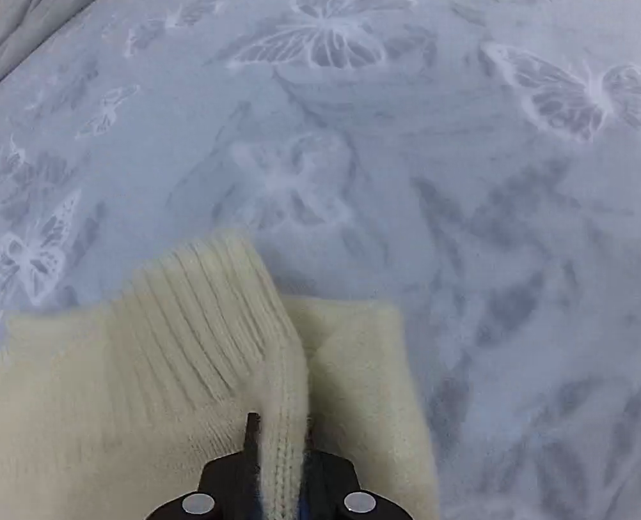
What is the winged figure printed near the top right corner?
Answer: A white butterfly
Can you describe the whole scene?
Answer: A black gripper with two jaws is pinching the edge of a cream knitted garment with a ribbed section. The garment lies on a pale blue-grey cloth printed with butterflies and leaves. A bit of plain grey fabric shows in the upper left corner.
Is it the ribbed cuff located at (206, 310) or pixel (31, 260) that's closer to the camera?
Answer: The ribbed cuff located at (206, 310).
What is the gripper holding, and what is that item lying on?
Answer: The gripper is holding a cream knitted garment that lies on a patterned blue-grey fabric.
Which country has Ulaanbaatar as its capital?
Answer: Ulaanbaatar is the capital of Mongolia.
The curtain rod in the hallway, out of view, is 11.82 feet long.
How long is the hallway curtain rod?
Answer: 11.82 feet
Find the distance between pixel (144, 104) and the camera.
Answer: 0.271 m.
